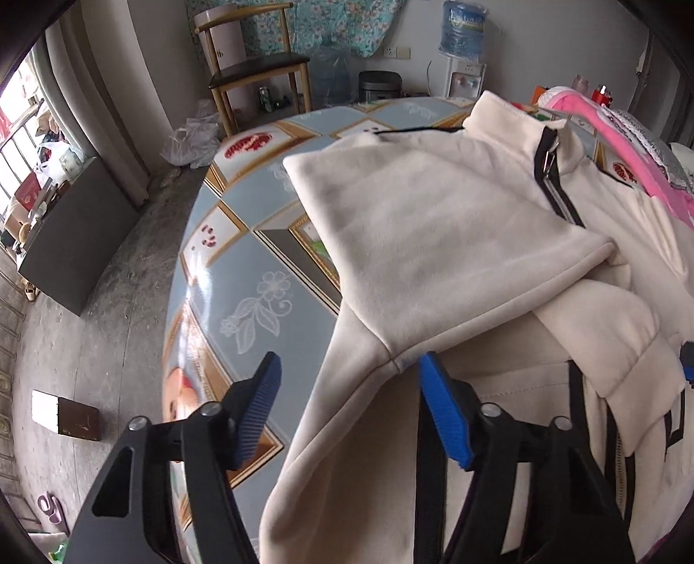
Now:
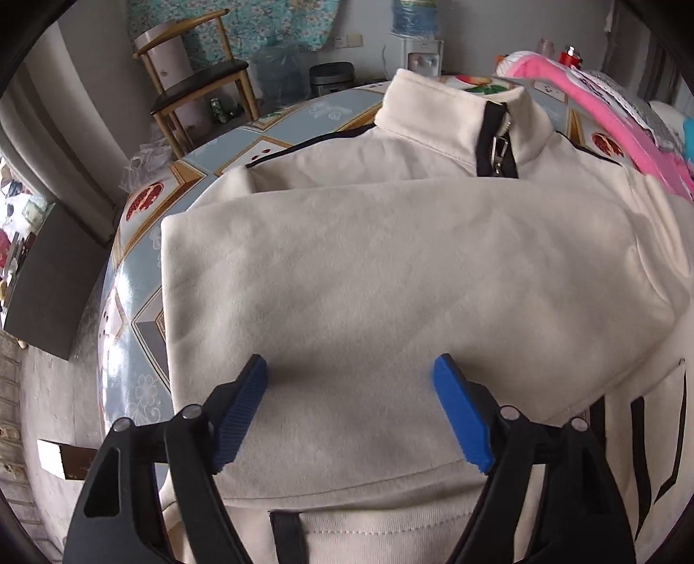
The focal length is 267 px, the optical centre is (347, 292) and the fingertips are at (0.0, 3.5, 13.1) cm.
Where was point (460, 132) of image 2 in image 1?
[525, 144]
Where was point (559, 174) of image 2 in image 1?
[588, 187]
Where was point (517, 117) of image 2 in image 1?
[562, 141]
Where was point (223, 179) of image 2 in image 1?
[354, 138]
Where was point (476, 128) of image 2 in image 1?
[536, 143]
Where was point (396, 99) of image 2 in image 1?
[482, 112]
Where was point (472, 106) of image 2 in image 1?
[535, 127]
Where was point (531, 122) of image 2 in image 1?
[571, 146]
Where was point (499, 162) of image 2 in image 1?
[548, 170]
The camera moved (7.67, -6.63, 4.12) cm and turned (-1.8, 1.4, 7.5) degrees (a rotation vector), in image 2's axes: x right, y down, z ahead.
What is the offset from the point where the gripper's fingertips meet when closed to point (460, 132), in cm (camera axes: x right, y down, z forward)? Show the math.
In image 1: (525, 144)
Lens distortion: too large to triangulate
Estimated depth ≈ 16.2 cm
Right of the camera ≈ 8.6 cm
Down from the camera ≈ -12.1 cm
Offset = (right, down, depth) - fingertips = (8.6, -12.1, 16.2) - (0.0, 3.5, 13.1) = (8.6, -15.6, 3.1) cm
Between the fingers? no
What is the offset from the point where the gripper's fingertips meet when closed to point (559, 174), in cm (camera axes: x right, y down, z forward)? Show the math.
In image 1: (588, 187)
Lens distortion: too large to triangulate
Estimated depth ≈ 16.0 cm
Right of the camera ≈ 18.6 cm
Down from the camera ≈ -10.3 cm
Offset = (right, down, depth) - fingertips = (18.6, -10.3, 16.0) - (0.0, 3.5, 13.1) = (18.6, -13.8, 2.9) cm
Between the fingers? no
